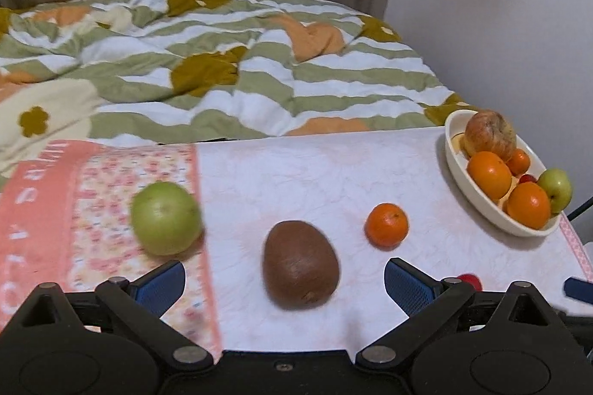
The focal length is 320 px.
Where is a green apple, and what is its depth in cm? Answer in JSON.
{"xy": [164, 213], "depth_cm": 19.8}
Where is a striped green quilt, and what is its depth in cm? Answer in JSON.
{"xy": [145, 62], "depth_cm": 63.7}
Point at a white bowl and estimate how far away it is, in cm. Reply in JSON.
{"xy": [457, 120], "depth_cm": 36.7}
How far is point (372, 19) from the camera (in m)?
1.06
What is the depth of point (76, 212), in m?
0.22
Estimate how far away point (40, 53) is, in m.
0.58
